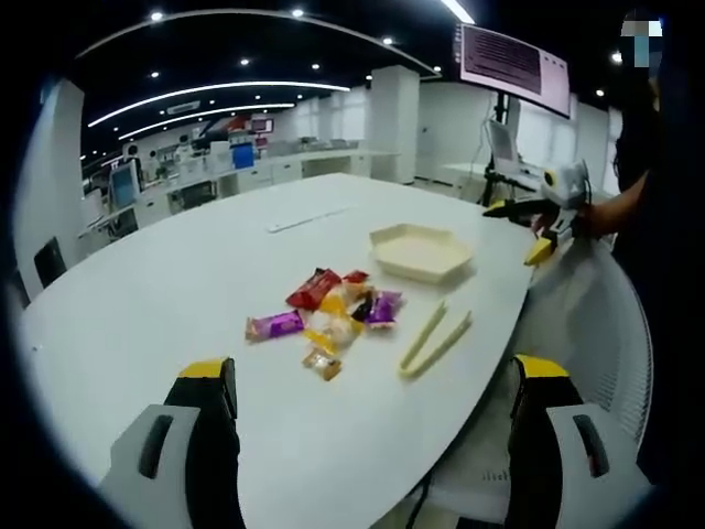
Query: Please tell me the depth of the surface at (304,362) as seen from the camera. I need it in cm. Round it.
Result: The surface at (304,362) lies at roughly 25 cm from the camera.
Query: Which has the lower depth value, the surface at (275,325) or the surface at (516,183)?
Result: The nearer to the camera, of the surface at (275,325) and the surface at (516,183), is the surface at (275,325).
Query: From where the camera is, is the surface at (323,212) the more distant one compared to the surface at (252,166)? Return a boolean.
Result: false
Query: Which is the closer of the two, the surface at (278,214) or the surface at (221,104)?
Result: Comparing the surface at (278,214) and the surface at (221,104), the smaller distance from the camera belongs to the surface at (278,214).
